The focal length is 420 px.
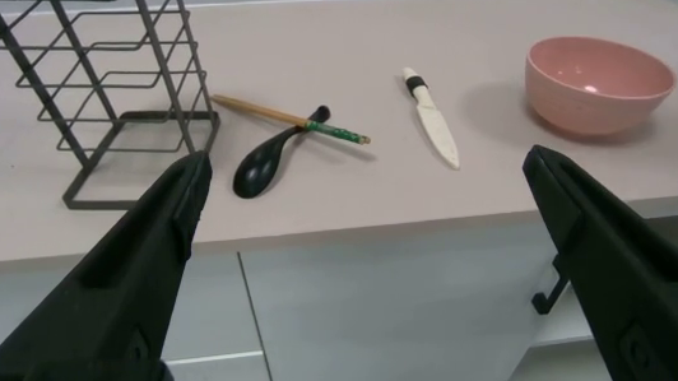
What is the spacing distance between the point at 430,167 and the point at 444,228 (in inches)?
3.00

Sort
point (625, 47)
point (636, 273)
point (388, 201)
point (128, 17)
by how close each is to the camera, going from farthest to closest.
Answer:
1. point (128, 17)
2. point (625, 47)
3. point (388, 201)
4. point (636, 273)

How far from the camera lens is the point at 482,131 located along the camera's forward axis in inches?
18.65

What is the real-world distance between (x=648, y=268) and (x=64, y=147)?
53.1 cm

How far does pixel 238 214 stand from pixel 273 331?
18.4 cm

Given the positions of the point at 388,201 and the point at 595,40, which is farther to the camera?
the point at 595,40

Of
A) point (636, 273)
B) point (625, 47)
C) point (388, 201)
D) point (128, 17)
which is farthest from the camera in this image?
point (128, 17)

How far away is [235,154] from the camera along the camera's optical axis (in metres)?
0.445

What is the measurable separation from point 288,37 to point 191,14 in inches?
8.64

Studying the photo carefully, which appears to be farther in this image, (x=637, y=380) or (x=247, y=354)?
(x=247, y=354)

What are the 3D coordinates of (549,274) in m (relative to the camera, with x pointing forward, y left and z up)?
(0.487, -0.245, -0.098)

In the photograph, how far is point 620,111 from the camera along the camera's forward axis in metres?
0.406

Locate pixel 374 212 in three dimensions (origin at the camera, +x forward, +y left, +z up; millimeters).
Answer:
(379, -31, -19)

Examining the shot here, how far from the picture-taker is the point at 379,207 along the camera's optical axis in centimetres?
38.5

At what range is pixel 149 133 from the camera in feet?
1.565

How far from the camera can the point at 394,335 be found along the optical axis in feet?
1.765

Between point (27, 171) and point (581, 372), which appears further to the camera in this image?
point (581, 372)

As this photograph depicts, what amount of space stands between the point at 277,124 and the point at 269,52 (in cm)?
20.2

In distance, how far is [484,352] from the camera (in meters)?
0.616

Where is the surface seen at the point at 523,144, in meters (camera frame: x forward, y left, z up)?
(0.456, -0.201, 0.050)

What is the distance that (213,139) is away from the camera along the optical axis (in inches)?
18.20

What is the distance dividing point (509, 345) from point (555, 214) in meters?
0.580

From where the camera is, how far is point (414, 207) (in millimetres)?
384
